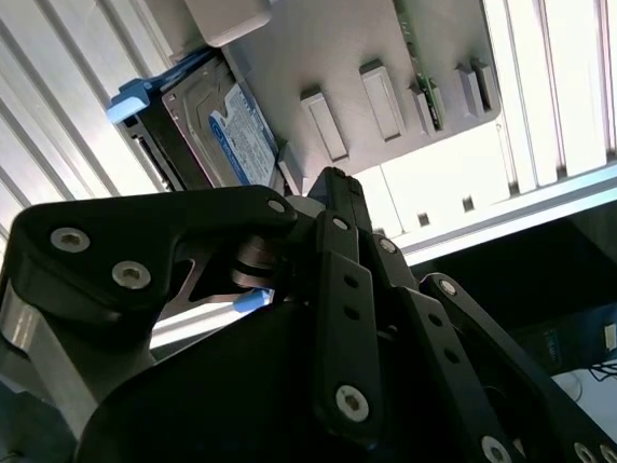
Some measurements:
From where the picture was taken, the point at (578,359) is about 107.9 cm away.
Comparing how far the point at (40,443) and the point at (410,17) are from the camera, the farther is the point at (40,443).
Measured from the camera, the point at (552,402) is 8.7 cm away.
The range from the camera to the point at (316,316) is 8.2 cm.
Seen from the camera, the point at (562,424) lies at a depth of 8.2 cm.
